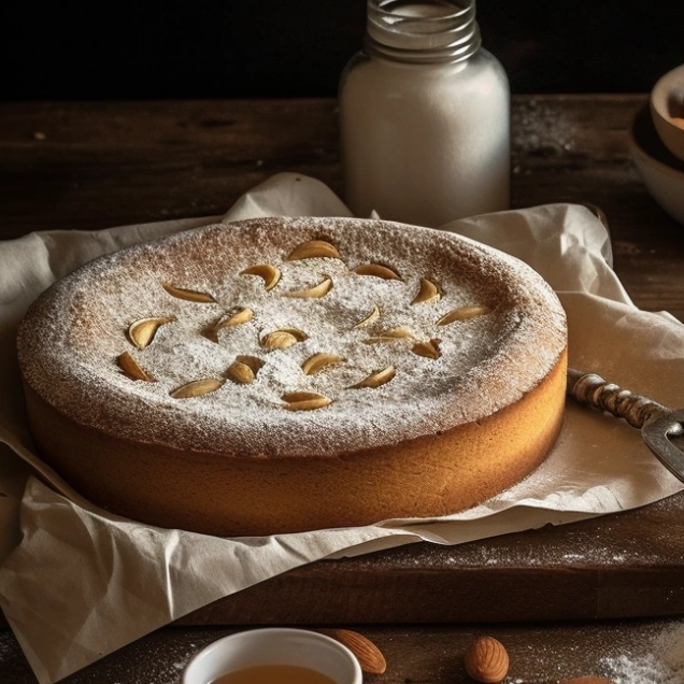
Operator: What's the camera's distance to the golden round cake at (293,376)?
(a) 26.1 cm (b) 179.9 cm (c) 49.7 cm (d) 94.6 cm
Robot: (d)
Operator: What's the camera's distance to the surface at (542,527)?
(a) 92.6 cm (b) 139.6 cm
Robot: (a)
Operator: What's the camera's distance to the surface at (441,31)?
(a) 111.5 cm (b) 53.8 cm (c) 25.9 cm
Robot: (a)
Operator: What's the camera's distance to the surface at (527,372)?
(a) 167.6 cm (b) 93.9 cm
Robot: (b)
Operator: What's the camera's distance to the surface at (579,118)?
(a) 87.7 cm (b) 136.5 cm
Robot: (b)
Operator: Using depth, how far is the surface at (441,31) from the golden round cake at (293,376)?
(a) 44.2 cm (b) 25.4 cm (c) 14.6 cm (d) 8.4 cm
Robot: (b)
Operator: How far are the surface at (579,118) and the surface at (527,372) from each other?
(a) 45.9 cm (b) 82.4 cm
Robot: (a)
